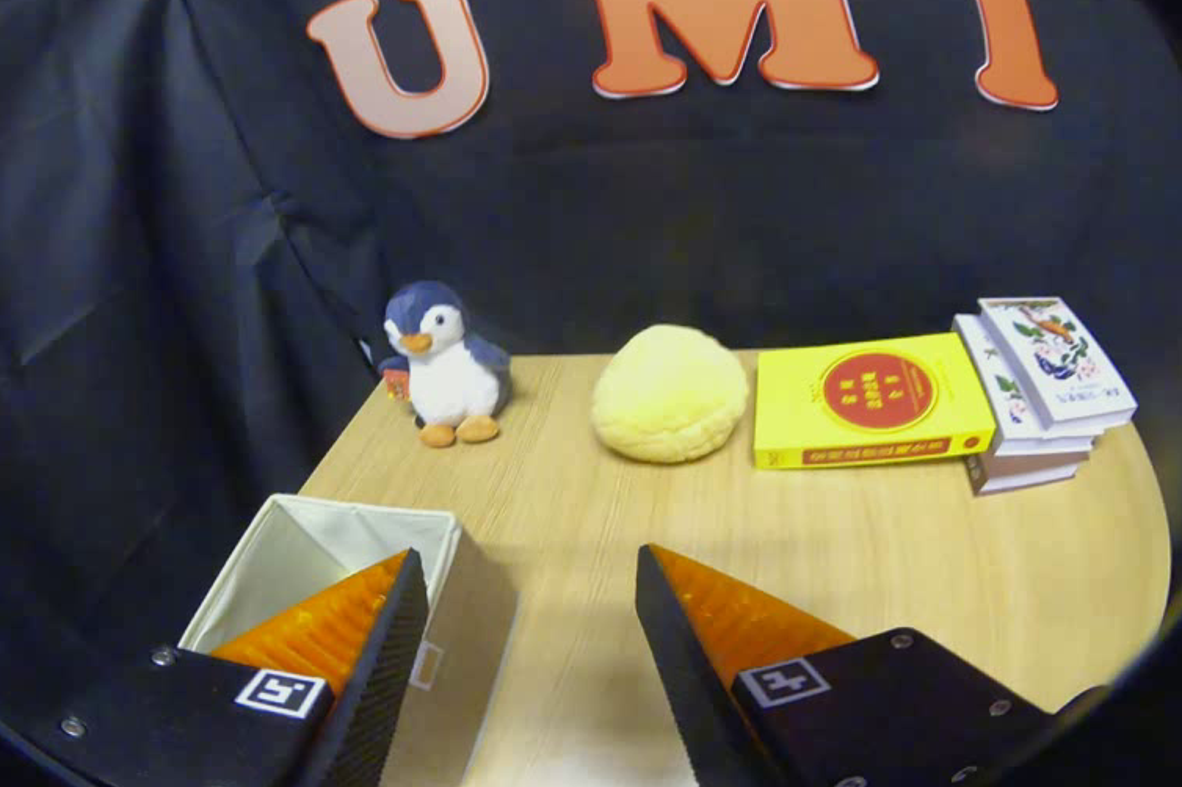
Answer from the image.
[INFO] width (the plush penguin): 124 millimetres
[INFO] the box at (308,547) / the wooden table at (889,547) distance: 552 millimetres
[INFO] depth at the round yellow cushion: 492 millimetres
